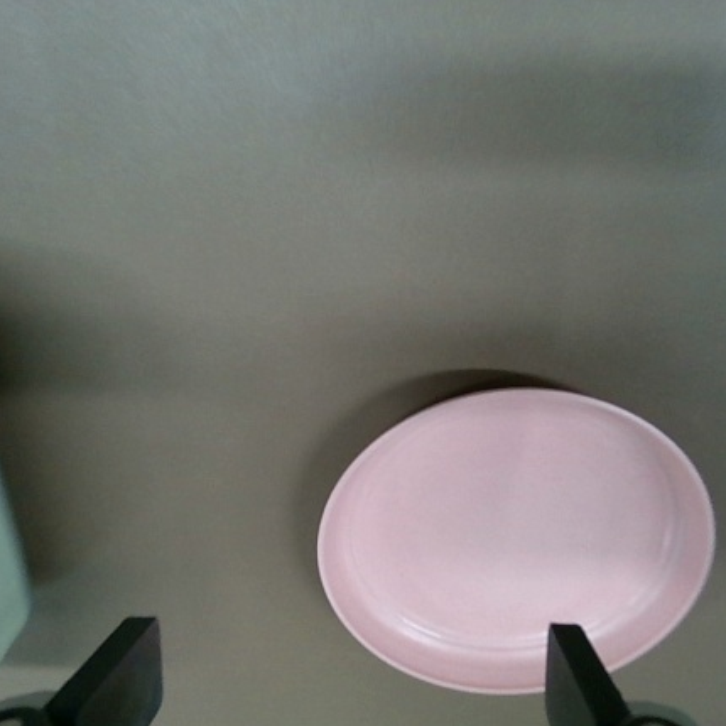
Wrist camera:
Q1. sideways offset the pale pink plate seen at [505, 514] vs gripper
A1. Something like 6.7 cm to the right.

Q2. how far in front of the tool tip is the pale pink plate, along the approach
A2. About 17.8 cm.

